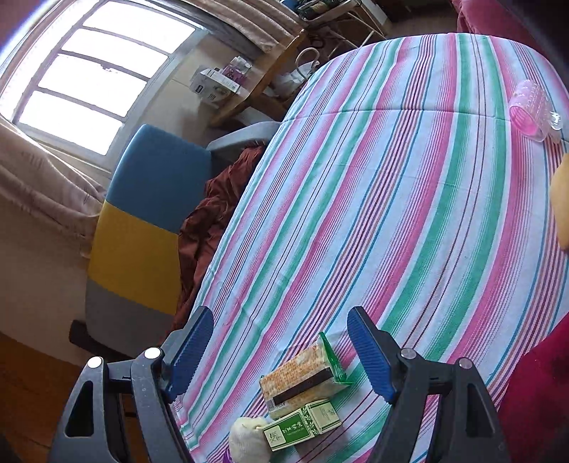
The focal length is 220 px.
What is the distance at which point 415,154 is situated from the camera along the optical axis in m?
0.17

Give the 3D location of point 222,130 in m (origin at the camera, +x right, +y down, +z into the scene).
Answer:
(-0.320, -0.664, 1.077)

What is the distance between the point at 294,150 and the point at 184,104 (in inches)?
41.11

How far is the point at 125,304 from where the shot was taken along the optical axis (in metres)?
0.82

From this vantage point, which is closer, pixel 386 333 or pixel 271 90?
pixel 386 333

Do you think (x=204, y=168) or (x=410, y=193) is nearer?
(x=410, y=193)

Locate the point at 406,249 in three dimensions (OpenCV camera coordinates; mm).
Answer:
(106, 1, 162)

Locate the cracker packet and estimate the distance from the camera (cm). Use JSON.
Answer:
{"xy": [302, 376], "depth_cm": 17.2}

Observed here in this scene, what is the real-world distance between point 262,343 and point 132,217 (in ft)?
2.68

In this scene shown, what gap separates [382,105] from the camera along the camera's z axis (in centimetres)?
22.0

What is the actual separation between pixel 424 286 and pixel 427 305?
1.5 centimetres

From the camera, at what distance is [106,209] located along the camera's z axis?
0.72 m

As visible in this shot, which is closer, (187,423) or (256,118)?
(187,423)

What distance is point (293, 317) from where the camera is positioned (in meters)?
0.23

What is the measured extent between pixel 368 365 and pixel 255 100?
31.97 inches

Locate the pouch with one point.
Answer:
(247, 440)

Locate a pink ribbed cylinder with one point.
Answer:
(532, 110)

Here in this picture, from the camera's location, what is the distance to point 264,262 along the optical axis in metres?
0.30

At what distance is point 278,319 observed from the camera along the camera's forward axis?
0.812 ft

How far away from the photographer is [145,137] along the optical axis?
71.0cm
